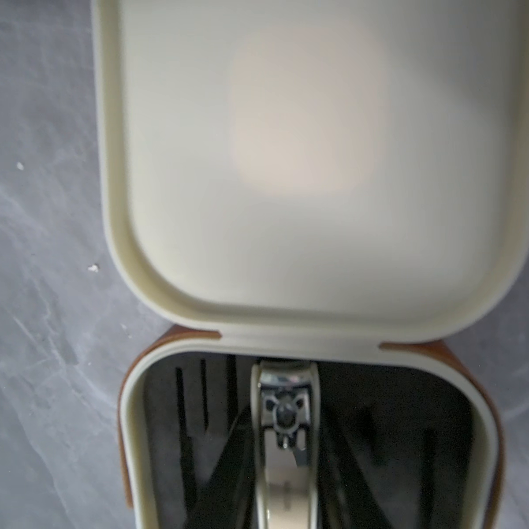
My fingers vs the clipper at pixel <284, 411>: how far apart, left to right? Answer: Around 0.3 cm to the right.
